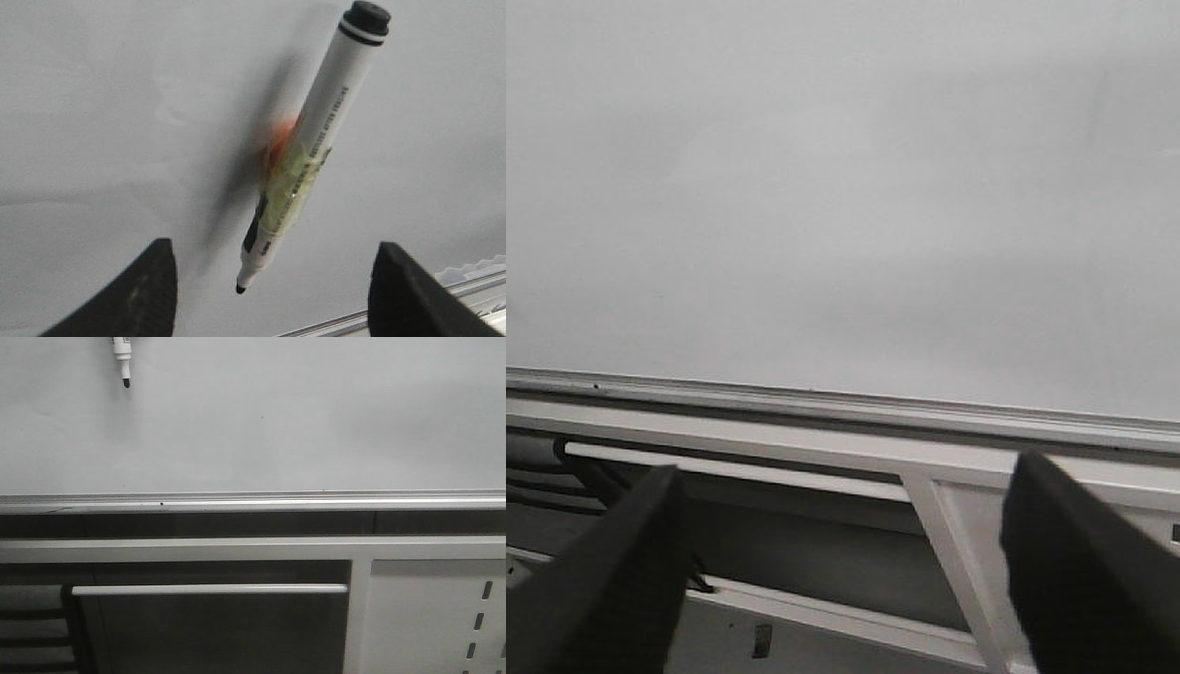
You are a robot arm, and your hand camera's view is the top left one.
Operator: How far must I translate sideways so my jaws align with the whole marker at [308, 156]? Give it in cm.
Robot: Right 1.2 centimeters
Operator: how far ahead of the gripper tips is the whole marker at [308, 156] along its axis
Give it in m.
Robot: 0.059 meters
